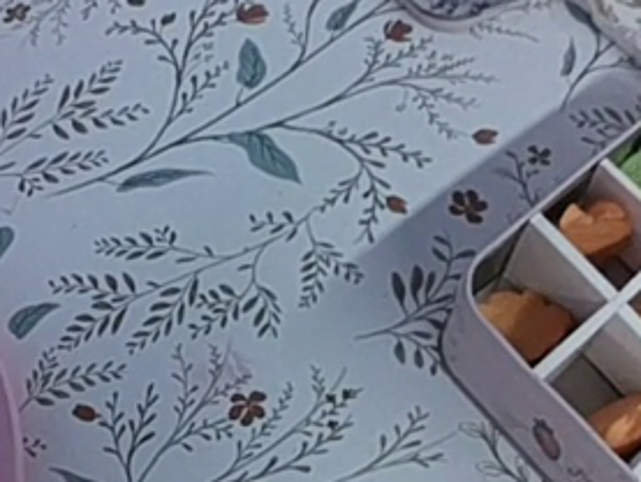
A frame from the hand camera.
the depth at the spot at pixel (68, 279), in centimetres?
That's 31.9 centimetres.
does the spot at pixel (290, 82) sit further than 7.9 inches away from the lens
yes
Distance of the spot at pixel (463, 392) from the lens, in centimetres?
29.8 centimetres, roughly.
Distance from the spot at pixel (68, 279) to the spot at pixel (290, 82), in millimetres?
About 137 millimetres.
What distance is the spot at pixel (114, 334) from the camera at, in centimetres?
30.8 centimetres, roughly.
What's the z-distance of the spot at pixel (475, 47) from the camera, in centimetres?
About 38.2 centimetres from the camera.
